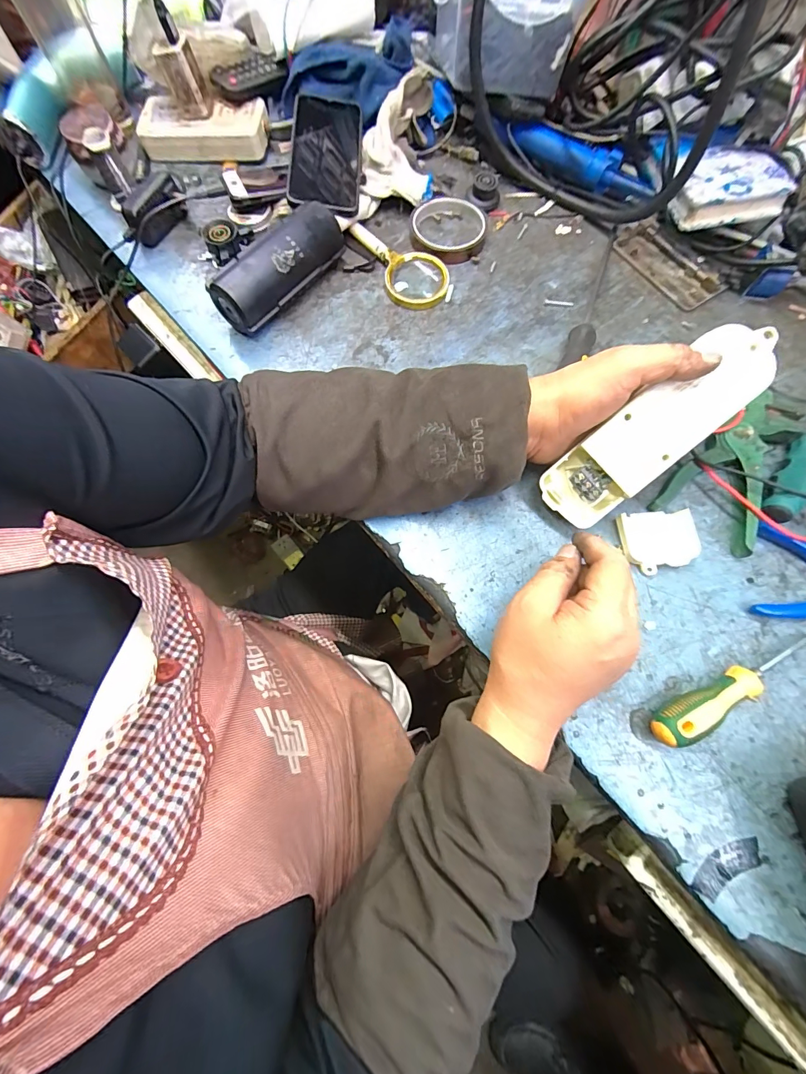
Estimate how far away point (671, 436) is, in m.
0.303
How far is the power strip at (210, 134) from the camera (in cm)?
50.1
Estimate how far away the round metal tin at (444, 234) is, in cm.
47.4
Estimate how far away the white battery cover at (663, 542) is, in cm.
35.1
